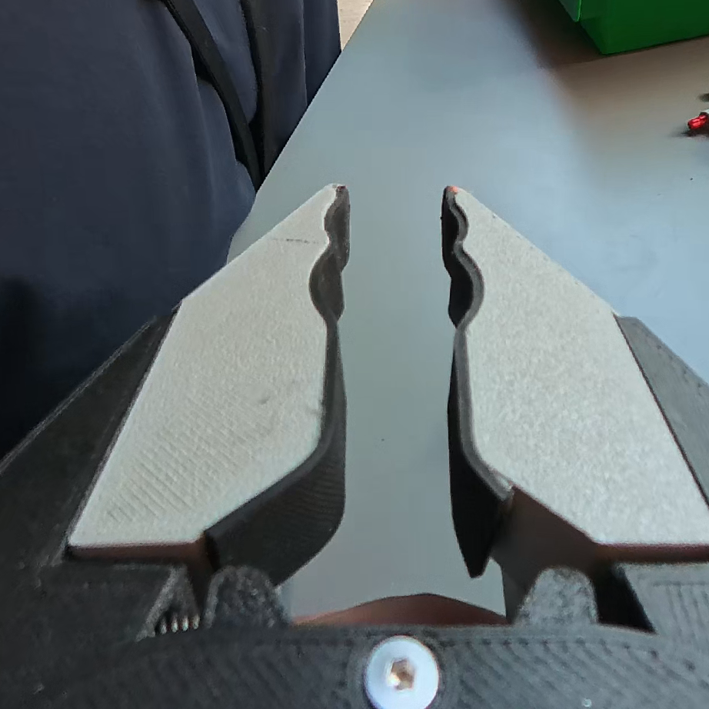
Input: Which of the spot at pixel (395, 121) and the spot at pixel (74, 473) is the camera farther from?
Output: Probably the spot at pixel (395, 121).
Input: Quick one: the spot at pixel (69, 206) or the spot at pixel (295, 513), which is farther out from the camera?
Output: The spot at pixel (69, 206).
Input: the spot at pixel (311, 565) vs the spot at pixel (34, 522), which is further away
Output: The spot at pixel (311, 565) sits farther back.
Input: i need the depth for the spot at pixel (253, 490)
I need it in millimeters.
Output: That's 73 mm.
